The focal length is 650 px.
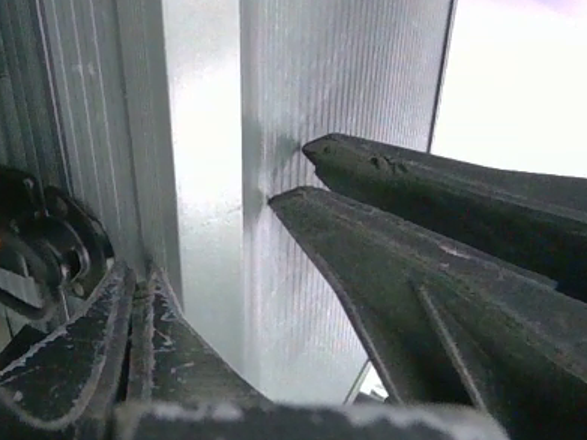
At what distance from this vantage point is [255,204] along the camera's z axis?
0.153 metres

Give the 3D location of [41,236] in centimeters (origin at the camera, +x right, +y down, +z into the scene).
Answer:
(-6.0, 0.4, 14.8)

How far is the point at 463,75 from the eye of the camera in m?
0.706

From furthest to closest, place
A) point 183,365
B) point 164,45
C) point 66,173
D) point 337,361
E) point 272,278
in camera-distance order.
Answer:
point 337,361 → point 272,278 → point 66,173 → point 164,45 → point 183,365

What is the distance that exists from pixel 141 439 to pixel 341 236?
120mm

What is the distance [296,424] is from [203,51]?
0.097 meters

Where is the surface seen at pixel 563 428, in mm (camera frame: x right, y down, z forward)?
(56, 44, 152)

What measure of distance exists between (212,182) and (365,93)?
8.7cm

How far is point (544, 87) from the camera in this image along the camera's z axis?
2.244ft

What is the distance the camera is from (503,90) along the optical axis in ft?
2.294

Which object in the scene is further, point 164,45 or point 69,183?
point 69,183

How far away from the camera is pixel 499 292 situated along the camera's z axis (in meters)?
0.138

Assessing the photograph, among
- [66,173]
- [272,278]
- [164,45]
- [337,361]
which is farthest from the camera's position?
[337,361]

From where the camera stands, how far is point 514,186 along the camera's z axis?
15.2 cm

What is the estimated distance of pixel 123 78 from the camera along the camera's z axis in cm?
12.4

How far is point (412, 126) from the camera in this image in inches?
11.16

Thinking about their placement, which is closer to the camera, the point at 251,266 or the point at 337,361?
the point at 251,266

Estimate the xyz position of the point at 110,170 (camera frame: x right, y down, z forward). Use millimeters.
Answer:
(-40, -11, 139)

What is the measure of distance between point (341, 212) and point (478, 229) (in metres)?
0.033

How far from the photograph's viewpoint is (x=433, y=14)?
0.847 ft

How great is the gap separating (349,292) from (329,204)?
2.5 centimetres

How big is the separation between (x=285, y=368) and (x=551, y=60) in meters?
0.556

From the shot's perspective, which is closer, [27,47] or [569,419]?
[27,47]
